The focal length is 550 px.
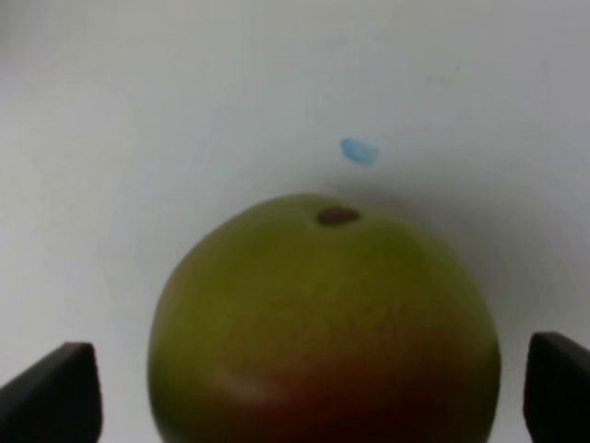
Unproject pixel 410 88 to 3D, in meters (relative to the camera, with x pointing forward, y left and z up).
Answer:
(0.155, -0.032, 0.038)

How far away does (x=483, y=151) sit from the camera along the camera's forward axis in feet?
0.511

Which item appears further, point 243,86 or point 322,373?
point 243,86

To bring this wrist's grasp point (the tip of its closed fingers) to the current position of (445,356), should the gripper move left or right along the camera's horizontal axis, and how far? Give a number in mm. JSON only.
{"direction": "right", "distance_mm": 23}

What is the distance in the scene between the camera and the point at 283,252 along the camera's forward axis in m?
0.108

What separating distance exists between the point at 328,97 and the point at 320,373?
0.086m

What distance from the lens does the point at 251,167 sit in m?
0.161

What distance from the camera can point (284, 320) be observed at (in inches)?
3.96

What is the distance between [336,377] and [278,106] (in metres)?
0.087

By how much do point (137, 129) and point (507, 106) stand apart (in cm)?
10.5

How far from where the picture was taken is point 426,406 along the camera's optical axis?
0.327ft

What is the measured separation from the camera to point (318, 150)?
0.158 meters

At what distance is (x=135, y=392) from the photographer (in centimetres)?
17.2

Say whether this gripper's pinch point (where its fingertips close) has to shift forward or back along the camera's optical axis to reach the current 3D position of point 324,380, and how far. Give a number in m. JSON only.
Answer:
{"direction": "back", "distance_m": 0.023}

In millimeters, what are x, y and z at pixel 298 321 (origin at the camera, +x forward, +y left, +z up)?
(100, -1, -17)

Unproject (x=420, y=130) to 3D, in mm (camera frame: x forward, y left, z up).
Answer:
(156, -35, 27)

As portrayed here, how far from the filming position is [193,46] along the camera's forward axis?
0.159m

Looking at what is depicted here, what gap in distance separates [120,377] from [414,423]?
0.105 metres

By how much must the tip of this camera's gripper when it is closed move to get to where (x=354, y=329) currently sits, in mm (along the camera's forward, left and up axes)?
(-20, -6, 12)

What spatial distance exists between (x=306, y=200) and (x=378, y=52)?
0.178 ft

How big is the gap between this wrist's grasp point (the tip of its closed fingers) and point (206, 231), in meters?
0.061

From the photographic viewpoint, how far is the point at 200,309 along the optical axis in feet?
0.350

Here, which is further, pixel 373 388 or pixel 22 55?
pixel 22 55

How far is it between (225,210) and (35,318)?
6.8 cm

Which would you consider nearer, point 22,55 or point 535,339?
point 535,339
